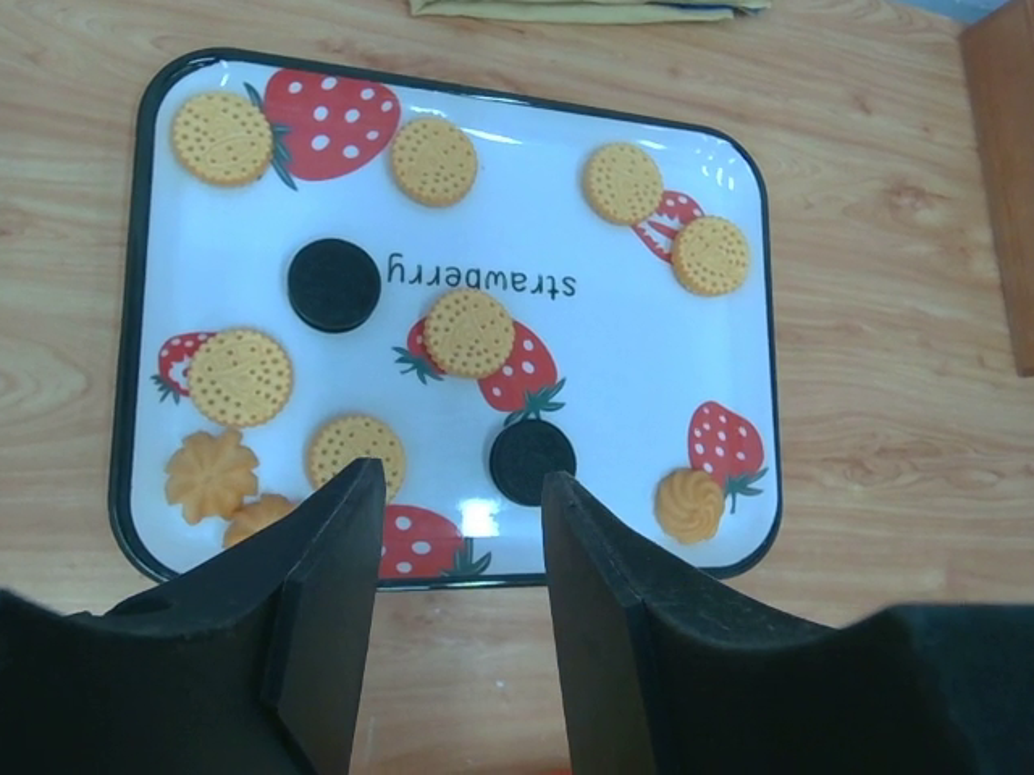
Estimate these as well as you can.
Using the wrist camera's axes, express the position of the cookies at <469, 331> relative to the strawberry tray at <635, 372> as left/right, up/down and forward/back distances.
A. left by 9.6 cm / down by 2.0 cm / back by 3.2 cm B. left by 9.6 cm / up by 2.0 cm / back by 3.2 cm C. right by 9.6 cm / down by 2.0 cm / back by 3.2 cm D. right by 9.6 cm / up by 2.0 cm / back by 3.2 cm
B
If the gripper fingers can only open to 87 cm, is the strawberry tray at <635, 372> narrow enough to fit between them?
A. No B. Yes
B
